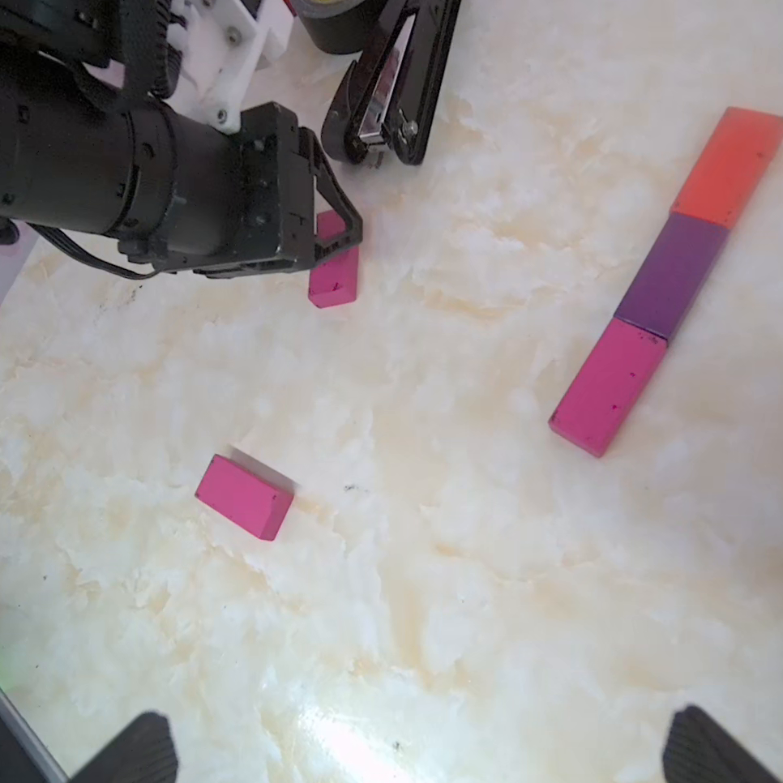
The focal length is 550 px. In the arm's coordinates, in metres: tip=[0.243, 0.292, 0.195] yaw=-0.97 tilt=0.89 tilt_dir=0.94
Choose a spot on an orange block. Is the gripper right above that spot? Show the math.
Orange block: pixel (747, 138)
Where the gripper would land: (561, 689)
Offset right in the image ≈ 0.117 m
Offset up in the image ≈ 0.241 m
Image right, in the arm's axes = (cos(yaw), sin(yaw)) = (cos(-0.97), sin(-0.97)) = (0.565, -0.825)
Image up, in the arm's axes = (-sin(yaw), cos(yaw)) = (0.825, 0.565)
Move = offset right * image right + offset up * image up = 0.117 * (0.565, -0.825) + 0.241 * (0.825, 0.565) = (0.265, 0.040) m
New position = tip + move = (0.243, 0.292) + (0.265, 0.040) = (0.508, 0.332) m
Length of the move = sqrt(0.265^2 + 0.040^2) = 0.268 m
Lined up (within 0.02 m)? 0.268 >= 0.02, so no
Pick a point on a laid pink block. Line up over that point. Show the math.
Laid pink block: pixel (596, 404)
Where the gripper would land: (561, 689)
Offset right in the image ≈ 0.030 m
Offset up in the image ≈ 0.121 m
Image right, in the arm's axes = (cos(yaw), sin(yaw)) = (cos(-0.97), sin(-0.97)) = (0.565, -0.825)
Image up, in the arm's axes = (-sin(yaw), cos(yaw)) = (0.825, 0.565)
Move = offset right * image right + offset up * image up = 0.030 * (0.565, -0.825) + 0.121 * (0.825, 0.565) = (0.117, 0.044) m
New position = tip + move = (0.243, 0.292) + (0.117, 0.044) = (0.360, 0.336) m
Length of the move = sqrt(0.117^2 + 0.044^2) = 0.125 m
Lined up before moving (within 0.02 m)? 0.125 >= 0.02, so no
